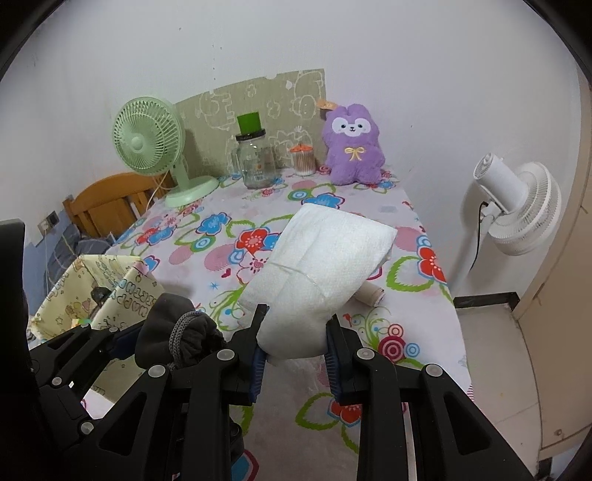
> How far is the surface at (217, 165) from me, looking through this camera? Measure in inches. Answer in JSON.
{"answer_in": 26.1}
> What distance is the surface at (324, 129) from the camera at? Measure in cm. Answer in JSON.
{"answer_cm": 49.5}
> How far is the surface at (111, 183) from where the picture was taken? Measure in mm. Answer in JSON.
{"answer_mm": 705}
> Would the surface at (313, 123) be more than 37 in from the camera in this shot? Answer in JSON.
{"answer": false}
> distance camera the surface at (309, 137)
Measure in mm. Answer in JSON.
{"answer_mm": 572}
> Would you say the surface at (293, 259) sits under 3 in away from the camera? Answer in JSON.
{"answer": false}
